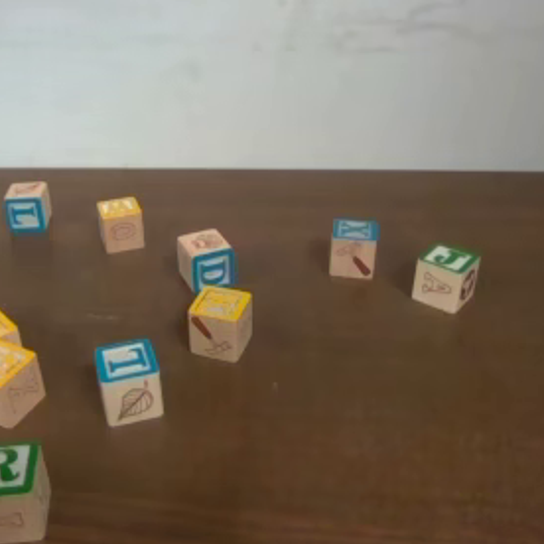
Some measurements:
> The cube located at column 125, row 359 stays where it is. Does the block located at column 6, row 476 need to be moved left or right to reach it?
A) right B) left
A
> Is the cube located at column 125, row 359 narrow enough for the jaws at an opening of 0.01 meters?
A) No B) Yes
A
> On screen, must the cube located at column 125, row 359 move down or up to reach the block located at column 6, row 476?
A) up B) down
B
